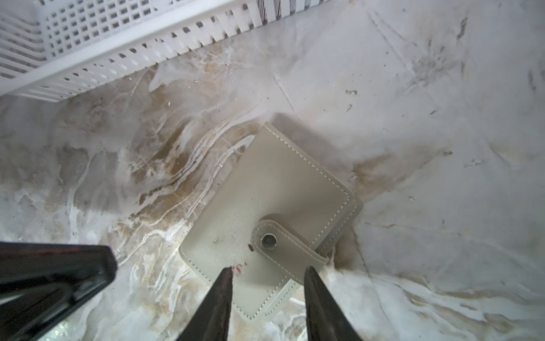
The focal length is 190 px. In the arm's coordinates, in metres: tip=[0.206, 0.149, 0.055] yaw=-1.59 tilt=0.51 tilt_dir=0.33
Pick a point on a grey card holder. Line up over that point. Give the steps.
Grey card holder: at (279, 197)
Where the gripper would land: (276, 260)
Error right in the picture ~ 0.001 m
Error up in the picture ~ 0.035 m
Picture right, in the arm's axes = (cos(yaw), sin(yaw)) = (cos(-1.59), sin(-1.59)) = (-0.019, -1.000)
Picture up, in the arm's axes = (-sin(yaw), cos(yaw)) = (1.000, -0.019)
Move = error right * picture right + error up * picture up = 0.001 * (-0.019, -1.000) + 0.035 * (1.000, -0.019) = (0.035, -0.002) m
Target = tip + move = (0.206, 0.149) + (0.035, -0.002) = (0.241, 0.147) m
Length of the move = sqrt(0.035**2 + (-0.002)**2) = 0.035 m
Already lined up (within 0.02 m)? 0.035 >= 0.02, so no
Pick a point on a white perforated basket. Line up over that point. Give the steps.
White perforated basket: at (54, 51)
Where the gripper would land: (276, 260)
Error right in the picture ~ -0.198 m
Error up in the picture ~ 0.145 m
Picture right, in the arm's axes = (cos(yaw), sin(yaw)) = (cos(-1.59), sin(-1.59)) = (-0.019, -1.000)
Picture up, in the arm's axes = (-sin(yaw), cos(yaw)) = (1.000, -0.019)
Move = error right * picture right + error up * picture up = -0.198 * (-0.019, -1.000) + 0.145 * (1.000, -0.019) = (0.149, 0.195) m
Target = tip + move = (0.206, 0.149) + (0.149, 0.195) = (0.355, 0.344) m
Length of the move = sqrt(0.149**2 + 0.195**2) = 0.245 m
Already lined up (within 0.02 m)? 0.245 >= 0.02, so no
